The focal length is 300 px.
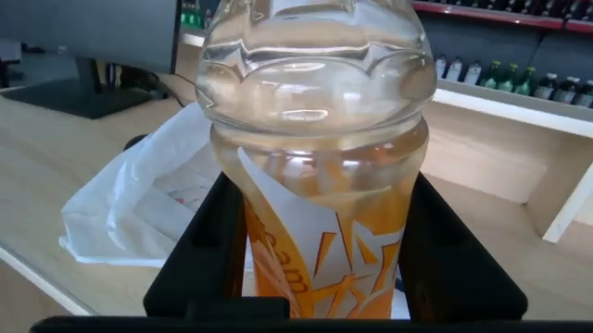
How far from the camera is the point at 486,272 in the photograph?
0.236ft

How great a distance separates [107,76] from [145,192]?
53.5 cm

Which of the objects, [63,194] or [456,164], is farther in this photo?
[456,164]

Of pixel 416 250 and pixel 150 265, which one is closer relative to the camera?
pixel 416 250

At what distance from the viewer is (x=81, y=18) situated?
61.9 centimetres

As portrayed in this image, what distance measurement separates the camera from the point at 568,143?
456mm

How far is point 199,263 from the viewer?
2.94 inches

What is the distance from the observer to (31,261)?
0.972 feet

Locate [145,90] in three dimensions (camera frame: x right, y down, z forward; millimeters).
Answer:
(-382, -199, 784)

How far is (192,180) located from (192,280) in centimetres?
40.7

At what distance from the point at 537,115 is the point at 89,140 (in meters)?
0.684

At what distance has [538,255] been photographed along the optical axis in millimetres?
424

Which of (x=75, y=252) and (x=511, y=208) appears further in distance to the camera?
(x=511, y=208)

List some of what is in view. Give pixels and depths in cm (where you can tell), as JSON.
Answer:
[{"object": "bottle", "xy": [319, 203]}, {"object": "bag", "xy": [139, 203], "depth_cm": 35.6}]

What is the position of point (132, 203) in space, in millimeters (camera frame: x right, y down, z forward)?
(-183, 42, 343)

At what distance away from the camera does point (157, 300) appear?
0.066 metres

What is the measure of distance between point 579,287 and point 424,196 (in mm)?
445

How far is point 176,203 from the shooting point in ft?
1.281
